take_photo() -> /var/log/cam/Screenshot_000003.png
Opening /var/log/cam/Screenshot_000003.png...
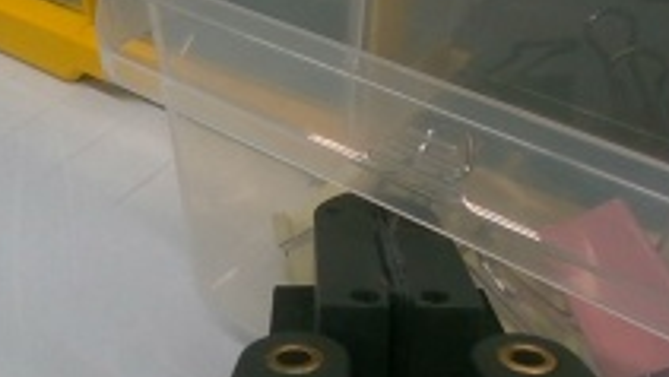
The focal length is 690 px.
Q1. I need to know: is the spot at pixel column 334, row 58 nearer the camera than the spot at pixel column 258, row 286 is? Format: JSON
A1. {"answer": true}

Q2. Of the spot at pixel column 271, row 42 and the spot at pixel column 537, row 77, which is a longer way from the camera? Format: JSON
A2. {"answer": "spot at pixel column 537, row 77"}

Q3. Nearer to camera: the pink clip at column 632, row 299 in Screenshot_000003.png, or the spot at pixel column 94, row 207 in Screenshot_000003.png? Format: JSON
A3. {"answer": "pink clip at column 632, row 299 in Screenshot_000003.png"}

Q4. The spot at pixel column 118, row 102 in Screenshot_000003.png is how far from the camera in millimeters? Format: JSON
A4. {"answer_mm": 270}

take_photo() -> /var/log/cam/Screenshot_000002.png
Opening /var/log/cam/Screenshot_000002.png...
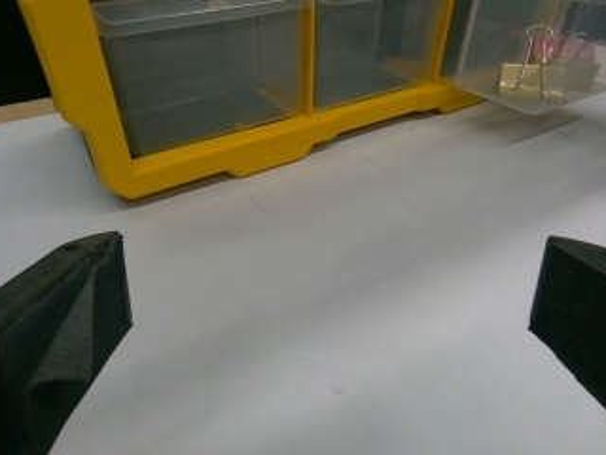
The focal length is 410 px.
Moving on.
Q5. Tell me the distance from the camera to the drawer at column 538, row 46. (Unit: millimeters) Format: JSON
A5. {"answer_mm": 264}

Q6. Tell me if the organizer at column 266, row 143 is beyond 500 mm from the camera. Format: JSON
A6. {"answer": false}

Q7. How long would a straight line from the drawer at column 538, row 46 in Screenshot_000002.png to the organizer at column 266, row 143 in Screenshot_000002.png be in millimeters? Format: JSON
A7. {"answer_mm": 183}

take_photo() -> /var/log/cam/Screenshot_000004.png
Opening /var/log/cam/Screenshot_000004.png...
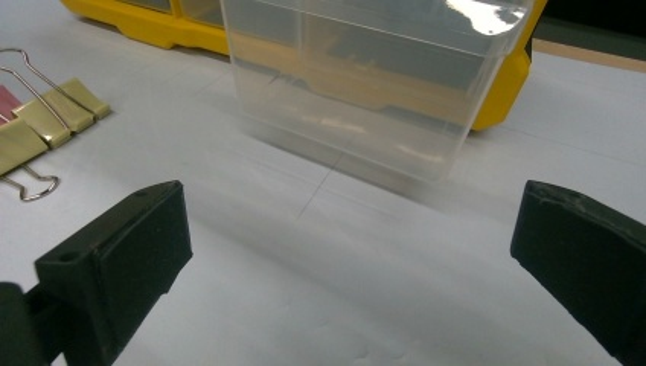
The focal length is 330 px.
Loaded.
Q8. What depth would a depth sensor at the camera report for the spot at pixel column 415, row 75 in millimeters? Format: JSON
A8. {"answer_mm": 122}

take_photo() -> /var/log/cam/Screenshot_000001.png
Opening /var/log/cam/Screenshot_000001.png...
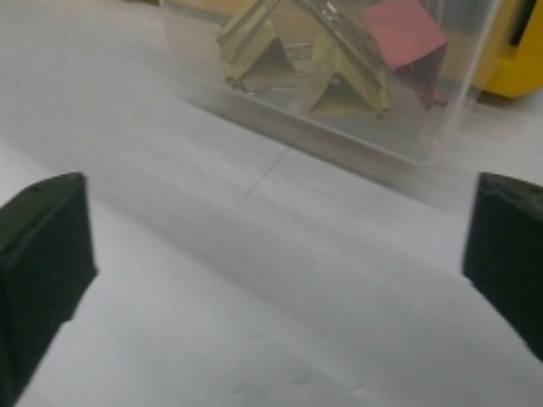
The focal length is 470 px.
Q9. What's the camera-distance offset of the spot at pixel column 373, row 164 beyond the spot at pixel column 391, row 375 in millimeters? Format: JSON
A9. {"answer_mm": 59}

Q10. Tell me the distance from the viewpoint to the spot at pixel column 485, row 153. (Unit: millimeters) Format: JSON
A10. {"answer_mm": 195}

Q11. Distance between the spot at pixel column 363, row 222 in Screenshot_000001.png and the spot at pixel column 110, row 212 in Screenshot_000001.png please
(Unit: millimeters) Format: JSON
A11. {"answer_mm": 93}

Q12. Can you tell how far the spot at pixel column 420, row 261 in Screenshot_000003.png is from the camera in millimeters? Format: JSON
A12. {"answer_mm": 90}

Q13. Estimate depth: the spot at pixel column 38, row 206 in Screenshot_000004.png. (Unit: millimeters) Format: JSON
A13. {"answer_mm": 162}

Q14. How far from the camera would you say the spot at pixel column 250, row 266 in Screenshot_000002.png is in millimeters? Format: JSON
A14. {"answer_mm": 201}

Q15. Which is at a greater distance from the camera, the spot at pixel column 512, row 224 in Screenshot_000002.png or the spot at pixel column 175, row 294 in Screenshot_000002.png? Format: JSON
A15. {"answer": "spot at pixel column 512, row 224 in Screenshot_000002.png"}

